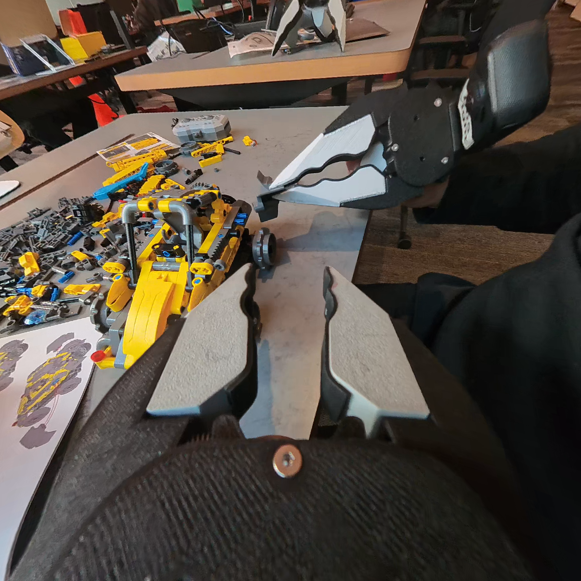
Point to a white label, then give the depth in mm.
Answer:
[466,121], 177 mm

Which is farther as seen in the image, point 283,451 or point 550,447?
point 550,447

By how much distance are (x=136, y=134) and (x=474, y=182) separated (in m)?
0.705

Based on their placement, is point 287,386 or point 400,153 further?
point 400,153

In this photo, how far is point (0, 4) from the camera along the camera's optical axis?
1176 mm

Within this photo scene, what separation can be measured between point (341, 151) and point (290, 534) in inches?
9.24

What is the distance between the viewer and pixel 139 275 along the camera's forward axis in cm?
18.4

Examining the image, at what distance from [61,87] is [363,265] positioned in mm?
2014

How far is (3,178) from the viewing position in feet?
1.649

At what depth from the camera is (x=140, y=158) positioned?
434 millimetres

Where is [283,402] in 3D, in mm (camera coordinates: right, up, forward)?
(-5, -75, 163)

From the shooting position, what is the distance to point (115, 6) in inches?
150.59

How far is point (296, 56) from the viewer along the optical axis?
0.528 metres

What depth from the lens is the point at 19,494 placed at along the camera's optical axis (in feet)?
0.445

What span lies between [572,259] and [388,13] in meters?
1.125

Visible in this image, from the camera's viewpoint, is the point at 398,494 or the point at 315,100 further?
the point at 315,100

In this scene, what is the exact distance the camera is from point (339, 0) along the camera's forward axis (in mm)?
474

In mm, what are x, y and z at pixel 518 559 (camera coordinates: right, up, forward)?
(38, -44, 40)

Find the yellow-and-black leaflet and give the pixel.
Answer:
(138, 147)
